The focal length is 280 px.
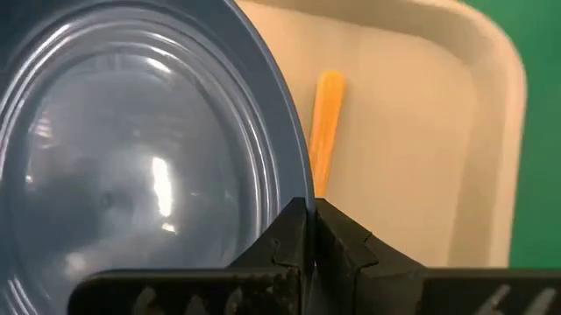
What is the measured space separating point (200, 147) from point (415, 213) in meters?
0.145

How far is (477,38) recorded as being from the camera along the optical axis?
0.689 ft

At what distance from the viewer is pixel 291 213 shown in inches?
3.52

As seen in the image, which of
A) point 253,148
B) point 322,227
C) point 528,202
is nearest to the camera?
point 322,227

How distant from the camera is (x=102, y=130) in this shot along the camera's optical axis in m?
0.139

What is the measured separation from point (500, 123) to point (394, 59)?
87 millimetres

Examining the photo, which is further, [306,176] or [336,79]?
[336,79]

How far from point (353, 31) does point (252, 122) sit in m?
0.155

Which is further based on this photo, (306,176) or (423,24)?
(423,24)

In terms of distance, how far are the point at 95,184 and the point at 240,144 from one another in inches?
3.04

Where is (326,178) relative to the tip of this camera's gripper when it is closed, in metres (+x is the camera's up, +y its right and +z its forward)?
(0.006, 0.019, 0.083)

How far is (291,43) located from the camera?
0.759 ft

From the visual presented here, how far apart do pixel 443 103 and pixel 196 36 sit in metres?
0.178

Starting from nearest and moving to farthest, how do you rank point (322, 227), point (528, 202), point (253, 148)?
1. point (322, 227)
2. point (253, 148)
3. point (528, 202)

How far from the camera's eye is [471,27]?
21.1cm

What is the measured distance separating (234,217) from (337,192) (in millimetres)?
87

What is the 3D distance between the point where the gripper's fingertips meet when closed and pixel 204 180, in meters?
0.056

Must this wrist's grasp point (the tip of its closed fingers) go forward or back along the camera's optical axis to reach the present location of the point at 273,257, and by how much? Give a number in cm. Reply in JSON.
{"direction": "back", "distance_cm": 4.8}

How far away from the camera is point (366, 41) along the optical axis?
22.7 cm

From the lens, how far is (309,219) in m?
0.090

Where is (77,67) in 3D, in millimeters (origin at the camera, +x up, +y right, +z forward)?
(46, -101, 138)

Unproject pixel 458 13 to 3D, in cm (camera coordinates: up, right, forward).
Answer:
(11.1, 13.2, 21.1)

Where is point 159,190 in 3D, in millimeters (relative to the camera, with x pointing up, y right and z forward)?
(-15, -61, 139)

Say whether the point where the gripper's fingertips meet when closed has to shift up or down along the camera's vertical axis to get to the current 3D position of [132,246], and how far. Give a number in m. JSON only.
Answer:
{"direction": "down", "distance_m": 0.024}

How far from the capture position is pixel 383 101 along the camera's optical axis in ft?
0.695

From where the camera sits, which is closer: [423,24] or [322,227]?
[322,227]

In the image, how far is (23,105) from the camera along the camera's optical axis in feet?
0.458
